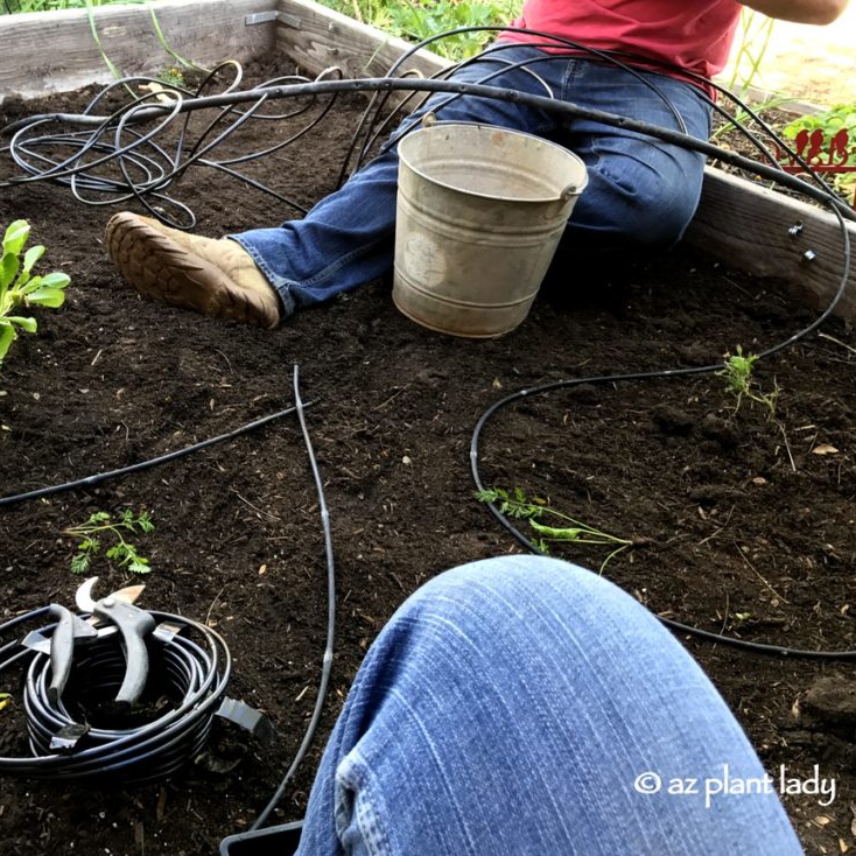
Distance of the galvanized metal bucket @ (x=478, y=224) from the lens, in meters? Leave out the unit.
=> 1.654
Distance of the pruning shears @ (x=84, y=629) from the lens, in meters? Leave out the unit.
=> 1.213
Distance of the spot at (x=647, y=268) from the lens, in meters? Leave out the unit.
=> 1.933
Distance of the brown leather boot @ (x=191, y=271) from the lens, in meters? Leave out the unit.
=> 1.725
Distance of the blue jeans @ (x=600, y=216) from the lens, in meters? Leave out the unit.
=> 1.812
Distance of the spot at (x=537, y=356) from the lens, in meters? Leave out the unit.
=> 1.748
